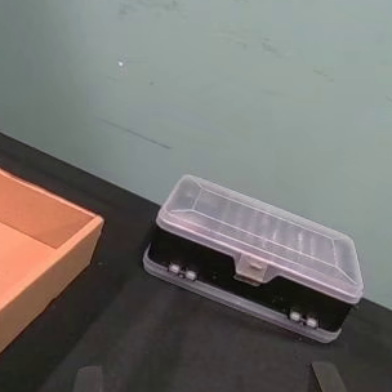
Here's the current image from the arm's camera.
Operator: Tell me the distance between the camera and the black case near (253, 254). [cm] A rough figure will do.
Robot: 36 centimetres
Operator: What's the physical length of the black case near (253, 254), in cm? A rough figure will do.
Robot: 15 centimetres
